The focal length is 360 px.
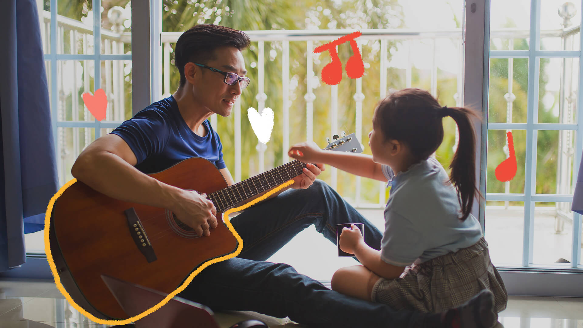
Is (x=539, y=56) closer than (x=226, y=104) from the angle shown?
No

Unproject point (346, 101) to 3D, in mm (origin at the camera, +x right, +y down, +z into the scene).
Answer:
(413, -473, 2711)

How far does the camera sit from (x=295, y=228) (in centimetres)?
131

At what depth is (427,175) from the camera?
920mm

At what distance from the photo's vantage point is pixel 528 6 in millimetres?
1510

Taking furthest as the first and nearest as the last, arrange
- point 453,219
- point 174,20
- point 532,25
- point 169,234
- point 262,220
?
point 174,20
point 532,25
point 262,220
point 169,234
point 453,219

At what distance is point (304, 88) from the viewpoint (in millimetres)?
2672

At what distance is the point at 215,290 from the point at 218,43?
0.82m

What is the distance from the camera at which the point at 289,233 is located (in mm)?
1315

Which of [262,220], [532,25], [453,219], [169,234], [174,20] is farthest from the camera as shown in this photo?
[174,20]

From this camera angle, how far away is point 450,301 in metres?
0.90

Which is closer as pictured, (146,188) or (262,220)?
(146,188)

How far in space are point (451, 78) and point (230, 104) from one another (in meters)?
1.93

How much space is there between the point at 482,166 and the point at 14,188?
6.21 ft

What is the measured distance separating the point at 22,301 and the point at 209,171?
0.97m

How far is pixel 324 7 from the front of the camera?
2.78 metres

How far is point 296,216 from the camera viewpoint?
1.29 metres

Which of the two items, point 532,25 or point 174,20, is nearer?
point 532,25

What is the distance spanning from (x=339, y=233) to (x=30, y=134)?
1.30 meters

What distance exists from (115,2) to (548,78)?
6.44 ft

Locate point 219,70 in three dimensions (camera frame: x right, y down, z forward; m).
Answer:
(-0.25, -0.32, 1.22)

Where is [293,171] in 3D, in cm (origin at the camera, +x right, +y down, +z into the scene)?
(1, 3, 124)

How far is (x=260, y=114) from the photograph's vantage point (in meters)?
2.54
